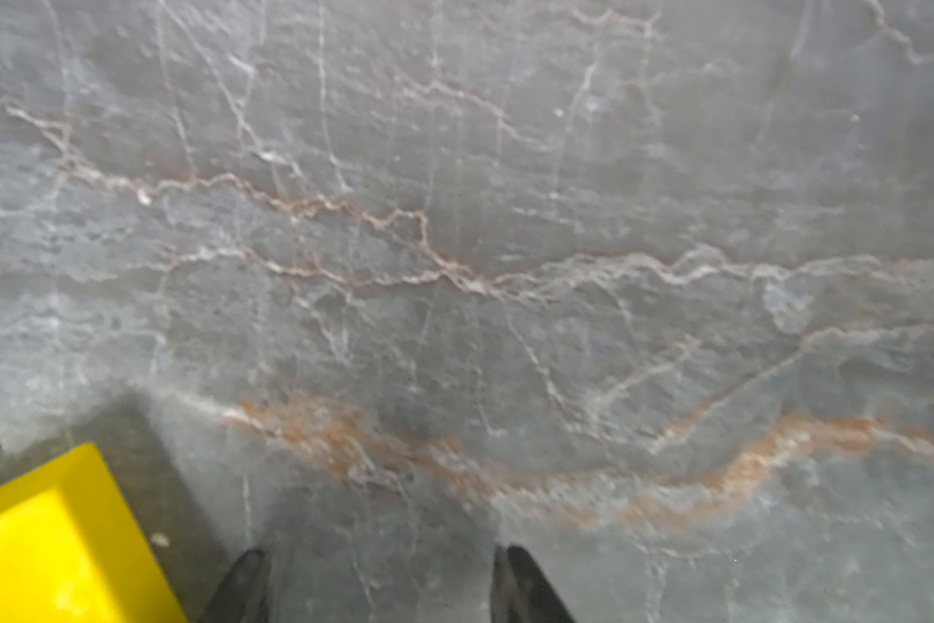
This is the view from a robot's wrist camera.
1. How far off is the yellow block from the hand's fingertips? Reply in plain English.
Close to 5.2 cm.
